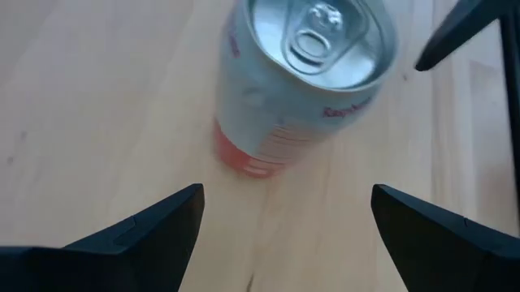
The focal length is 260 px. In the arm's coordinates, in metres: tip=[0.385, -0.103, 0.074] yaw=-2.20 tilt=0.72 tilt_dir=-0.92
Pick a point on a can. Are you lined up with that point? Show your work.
Can: at (296, 101)
Spot straight below the gripper: (249, 213)
Gap right in the picture ≈ -0.004 m
Gap up in the picture ≈ 0.028 m
Picture right, in the arm's axes = (cos(yaw), sin(yaw)) = (cos(-2.20), sin(-2.20)) = (-0.589, -0.808)
Picture up, in the arm's axes = (-sin(yaw), cos(yaw)) = (0.808, -0.589)
Move = gap right · picture right + gap up · picture up = -0.004 · (-0.589, -0.808) + 0.028 · (0.808, -0.589) = (0.025, -0.013) m
Target = tip + move = (0.385, -0.103) + (0.025, -0.013) = (0.410, -0.116) m
Length of the move = √(0.025² + (-0.013)²) = 0.028 m
Lined up (within 0.02 m)? 0.028 ≥ 0.02, so no
